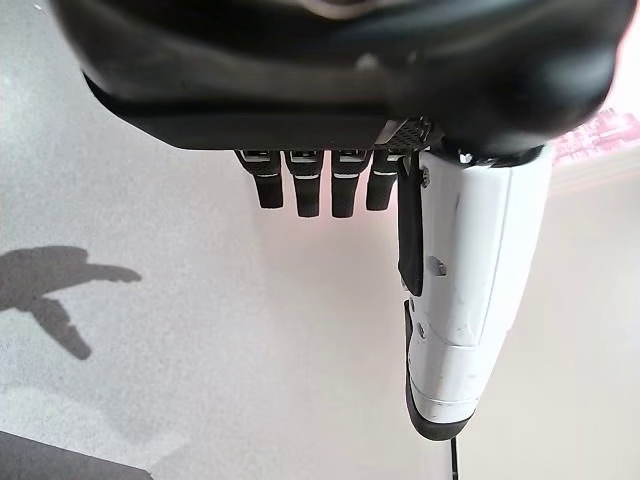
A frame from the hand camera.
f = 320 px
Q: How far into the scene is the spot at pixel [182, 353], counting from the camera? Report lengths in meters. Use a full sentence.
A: The spot at pixel [182, 353] appears at a camera distance of 0.601 m.
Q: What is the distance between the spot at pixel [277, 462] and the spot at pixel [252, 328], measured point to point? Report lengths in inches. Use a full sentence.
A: Measured in 3D, the distance from the spot at pixel [277, 462] to the spot at pixel [252, 328] is 12.0 in.
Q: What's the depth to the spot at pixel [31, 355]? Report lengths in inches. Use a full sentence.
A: In camera coordinates, the spot at pixel [31, 355] has a depth of 16.9 in.
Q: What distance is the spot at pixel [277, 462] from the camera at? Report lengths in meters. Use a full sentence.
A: Along the camera's viewing axis, the spot at pixel [277, 462] is 0.734 m out.
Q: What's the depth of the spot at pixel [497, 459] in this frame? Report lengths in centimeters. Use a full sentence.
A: The spot at pixel [497, 459] lies at roughly 137.3 cm from the camera.
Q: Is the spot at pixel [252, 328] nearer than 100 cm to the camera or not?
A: yes
